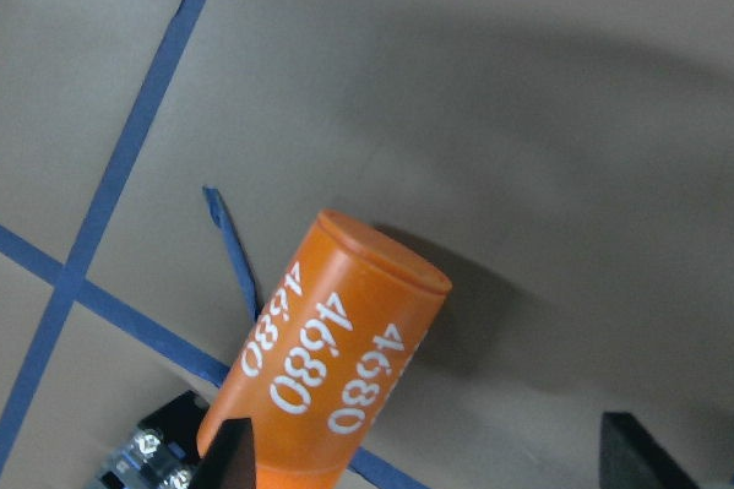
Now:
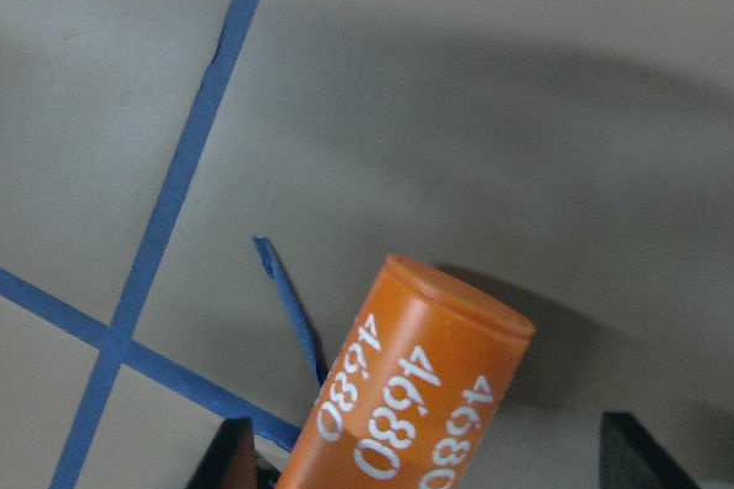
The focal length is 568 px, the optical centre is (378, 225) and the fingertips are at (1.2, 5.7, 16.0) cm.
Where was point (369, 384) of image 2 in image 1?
[288, 326]
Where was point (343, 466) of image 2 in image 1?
[260, 399]
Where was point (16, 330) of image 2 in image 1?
out of view
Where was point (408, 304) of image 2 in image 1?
[331, 255]
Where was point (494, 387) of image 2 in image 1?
[405, 336]
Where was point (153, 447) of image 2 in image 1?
[100, 382]
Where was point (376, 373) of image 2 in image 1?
[296, 315]
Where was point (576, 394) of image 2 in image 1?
[495, 352]
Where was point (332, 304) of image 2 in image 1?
[274, 255]
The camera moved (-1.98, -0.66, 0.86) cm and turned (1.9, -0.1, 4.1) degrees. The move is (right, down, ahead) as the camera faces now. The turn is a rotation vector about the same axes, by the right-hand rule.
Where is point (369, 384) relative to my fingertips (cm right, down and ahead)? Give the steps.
In image 1: (288, 326)
Lens distortion: small
Without the rotation = (288, 326) rotated by (-1.9, 0.1, -4.1) degrees = (297, 352)
Shift in x = 297 - 369 = -72 px
Pixels from centre = 297 - 378 = -81 px
Depth = (focal length * move right - pixels from centre * move ahead) / shift = (568 * (-1.98) - (-81) * 0.86) / (-72) = (-1124.64 - (-69.66)) / (-72) = -1054.98 / (-72) = 14.7 cm
Right of the camera = (x - centre x) * depth / focal length = (369 - 378) * 14.7 / 568 = -0.2 cm
Down from the camera = (y - centre y) * depth / focal length = (384 - 225) * 14.7 / 568 = 4.1 cm
From the fingertips = (right, down, depth) - fingertips = (-0.2, 4.1, 14.7) - (1.2, 5.7, 16.0) = (-1.4, -1.6, -1.3) cm
Between the fingers? no
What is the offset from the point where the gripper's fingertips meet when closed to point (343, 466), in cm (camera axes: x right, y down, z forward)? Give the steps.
In image 1: (260, 399)
Lens distortion: small
Without the rotation = (260, 399) rotated by (-1.9, 0.1, -4.1) degrees = (273, 428)
Shift in x = 273 - 343 = -70 px
Pixels from centre = 273 - 378 = -105 px
Depth = (focal length * move right - pixels from centre * move ahead) / shift = (568 * (-1.98) - (-105) * 0.86) / (-70) = (-1124.64 - (-90.3)) / (-70) = -1034.34 / (-70) = 14.8 cm
Right of the camera = (x - centre x) * depth / focal length = (343 - 378) * 14.8 / 568 = -0.9 cm
Down from the camera = (y - centre y) * depth / focal length = (466 - 225) * 14.8 / 568 = 6.3 cm
From the fingertips = (right, down, depth) - fingertips = (-0.9, 6.3, 14.8) - (1.2, 5.7, 16.0) = (-2.1, 0.6, -1.2) cm
Between the fingers? maybe
